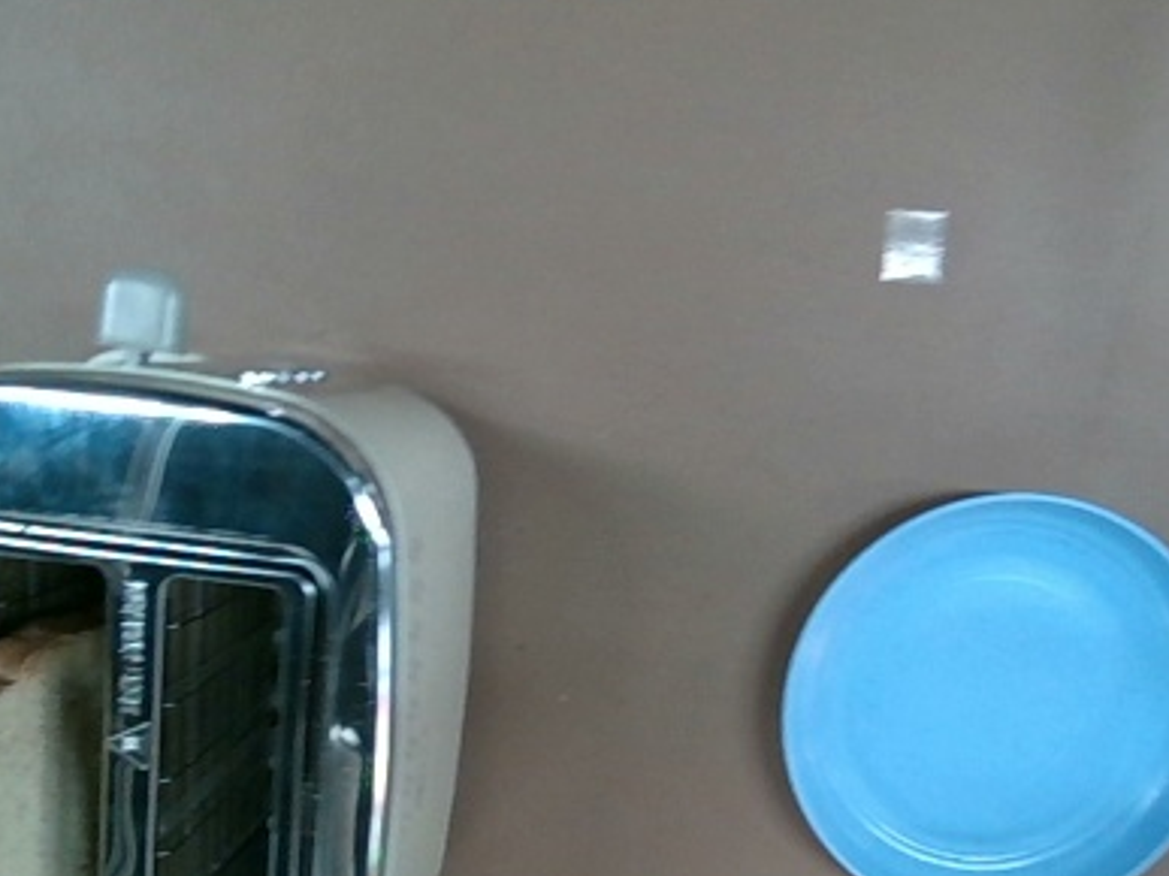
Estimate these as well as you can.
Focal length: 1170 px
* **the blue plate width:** 20 centimeters
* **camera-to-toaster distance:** 33 centimeters
